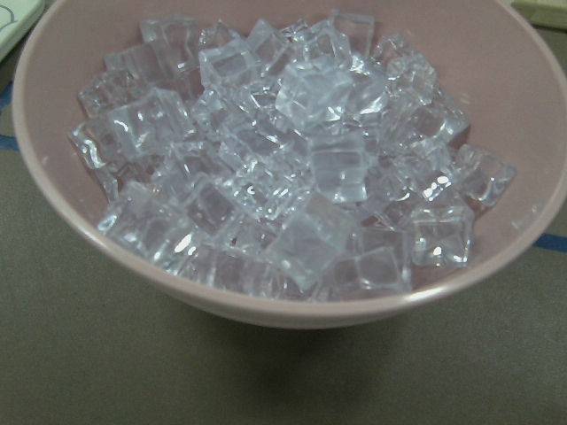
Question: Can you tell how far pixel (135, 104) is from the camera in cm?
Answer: 16.8 centimeters

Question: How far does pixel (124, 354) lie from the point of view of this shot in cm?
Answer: 18.7 centimeters

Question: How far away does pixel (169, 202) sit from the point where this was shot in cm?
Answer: 15.3 centimeters

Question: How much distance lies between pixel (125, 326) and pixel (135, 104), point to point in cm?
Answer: 10.2 centimeters

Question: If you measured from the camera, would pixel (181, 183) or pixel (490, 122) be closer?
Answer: pixel (181, 183)

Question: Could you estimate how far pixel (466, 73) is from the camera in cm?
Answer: 20.3 centimeters

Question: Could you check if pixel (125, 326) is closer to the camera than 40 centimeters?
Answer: yep

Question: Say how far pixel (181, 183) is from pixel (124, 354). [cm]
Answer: 8.6 centimeters

